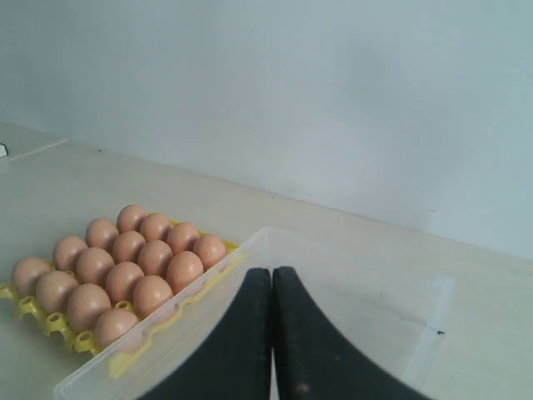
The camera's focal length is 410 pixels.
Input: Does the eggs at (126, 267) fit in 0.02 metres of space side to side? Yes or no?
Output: No
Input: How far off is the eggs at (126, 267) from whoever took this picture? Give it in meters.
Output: Roughly 0.459 metres
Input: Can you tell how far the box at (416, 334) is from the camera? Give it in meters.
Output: Roughly 0.470 metres
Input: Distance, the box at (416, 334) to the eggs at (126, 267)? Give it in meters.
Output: Roughly 0.336 metres
